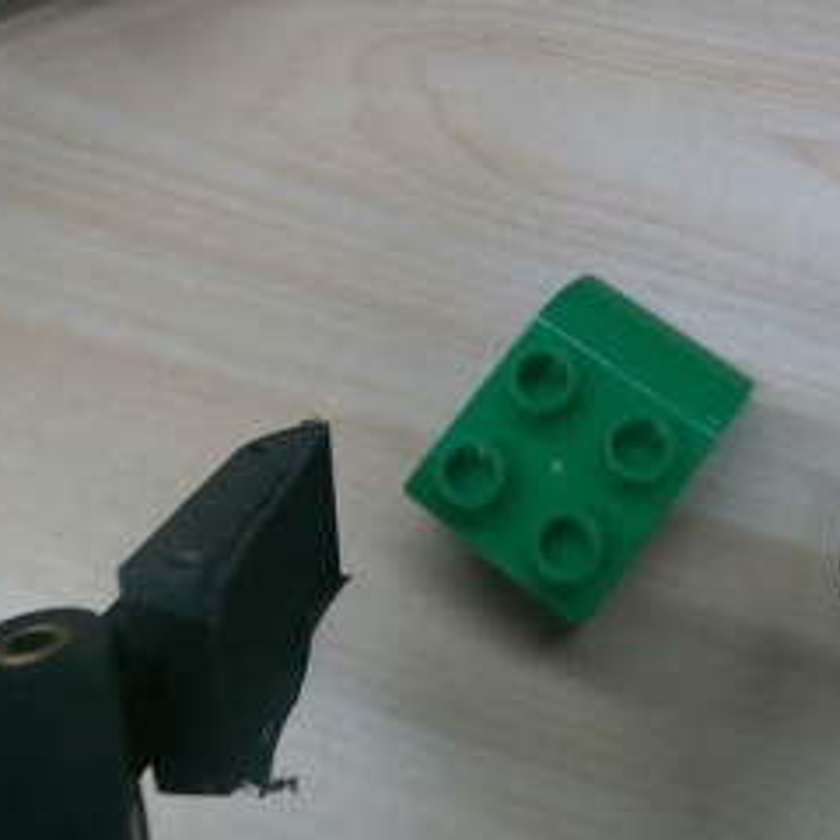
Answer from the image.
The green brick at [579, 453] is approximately 0.04 m in width.
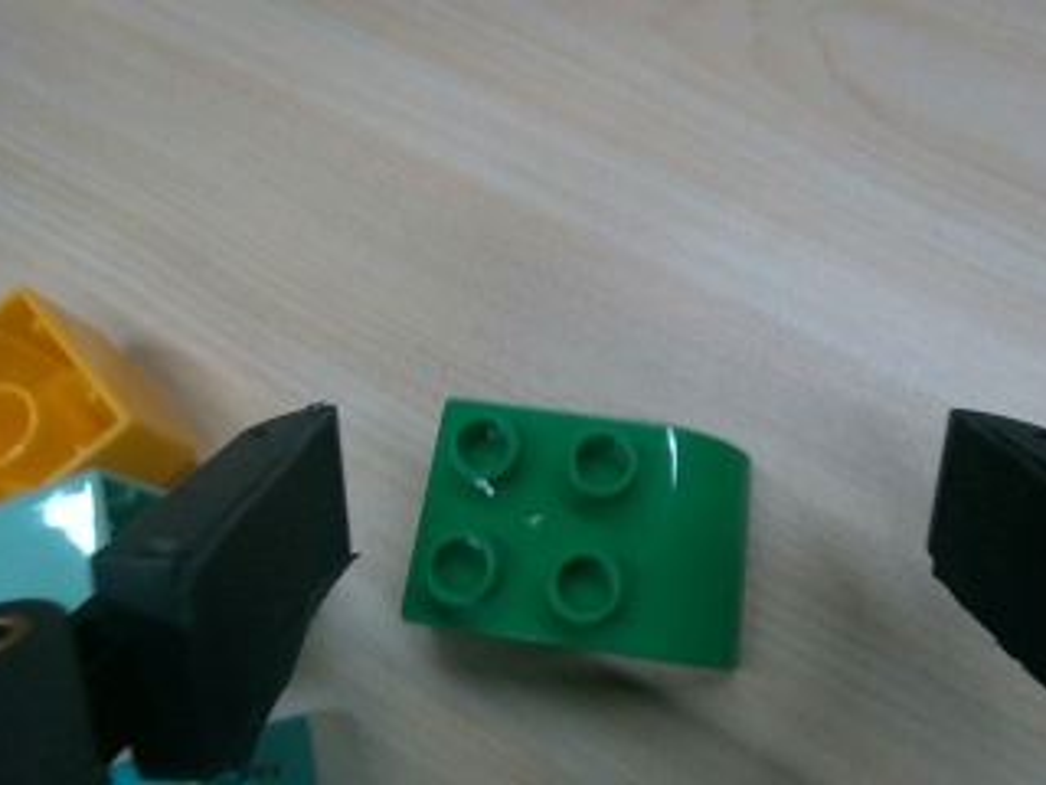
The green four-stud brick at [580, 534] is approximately 0.03 m in width.
